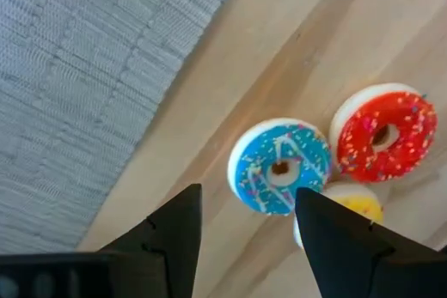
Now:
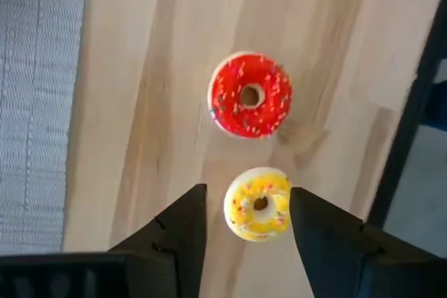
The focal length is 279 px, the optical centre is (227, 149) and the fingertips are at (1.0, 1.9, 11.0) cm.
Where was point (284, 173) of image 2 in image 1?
[378, 201]
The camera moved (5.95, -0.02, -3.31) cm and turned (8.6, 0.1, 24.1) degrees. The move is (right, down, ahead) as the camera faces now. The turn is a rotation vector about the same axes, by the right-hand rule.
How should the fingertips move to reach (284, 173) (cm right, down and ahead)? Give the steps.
In image 1: (378, 201)
Lens distortion: small
Without the rotation = (378, 201) rotated by (-8.6, -0.1, -24.1) degrees = (398, 176)
Disparity in x = 398 − 284 = 114 px
Pixels from centre = 398 − 227 = 171 px
Depth = (focal length × move right − pixels from centre × move ahead) ÷ disparity = (279 × 5.95 − 171 × (-3.31)) ÷ 114 = (1660.05 − (-566.01)) ÷ 114 = 2226.06 ÷ 114 = 19.5 cm
Right of the camera = (x − centre x) × depth ÷ focal length = (284 − 227) × 19.5 ÷ 279 = 4.0 cm
Down from the camera = (y − centre y) × depth ÷ focal length = (173 − 149) × 19.5 ÷ 279 = 1.7 cm
Offset = (right, down, depth) − fingertips = (4.0, 1.7, 19.5) − (1.0, 1.9, 11.0) = (3.0, -0.2, 8.5) cm
If I closed now, would that point be between the fingertips? no
